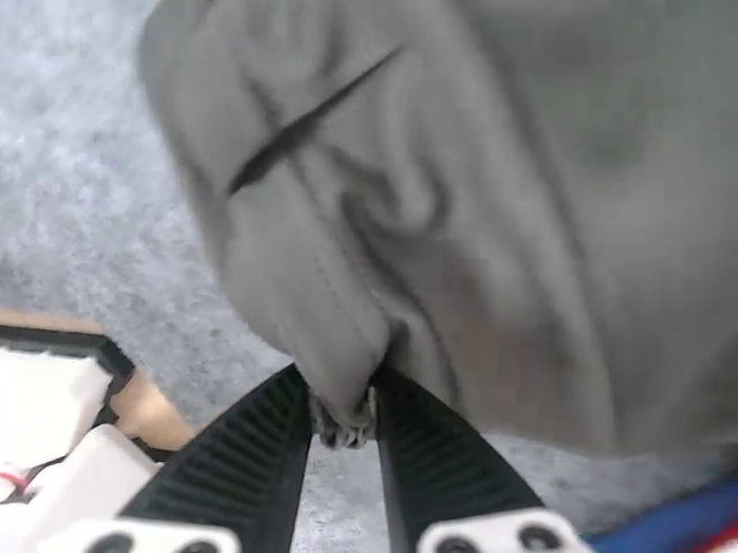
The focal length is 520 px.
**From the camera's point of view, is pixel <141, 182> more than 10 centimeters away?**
Yep

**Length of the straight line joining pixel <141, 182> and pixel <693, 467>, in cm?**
~17 centimeters

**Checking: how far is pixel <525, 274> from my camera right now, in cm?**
Its depth is about 12 centimeters.

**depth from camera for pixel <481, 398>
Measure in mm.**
Around 142 millimeters.

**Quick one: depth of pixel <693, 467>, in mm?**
About 153 millimeters.

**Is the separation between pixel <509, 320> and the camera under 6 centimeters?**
Nope

